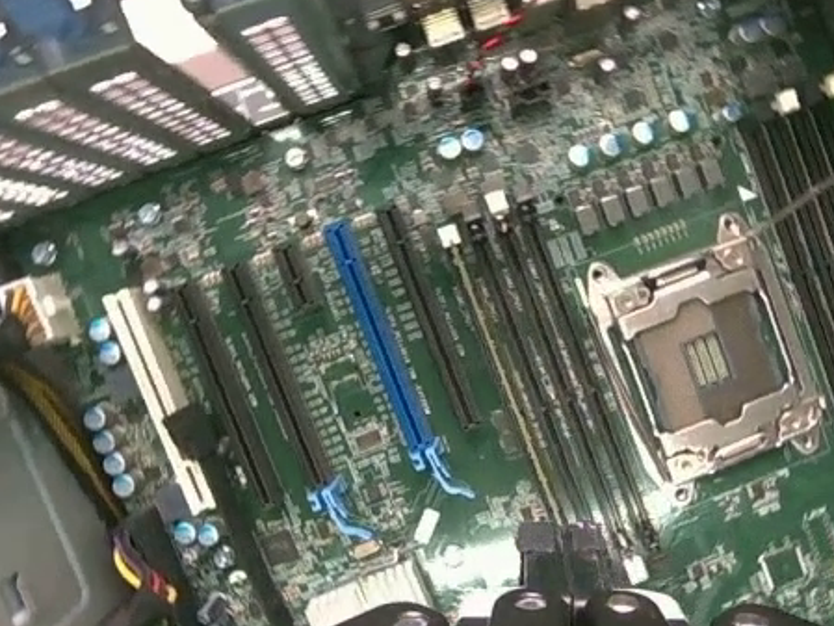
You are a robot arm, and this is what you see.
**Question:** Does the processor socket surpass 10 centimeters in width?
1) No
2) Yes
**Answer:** 1) No

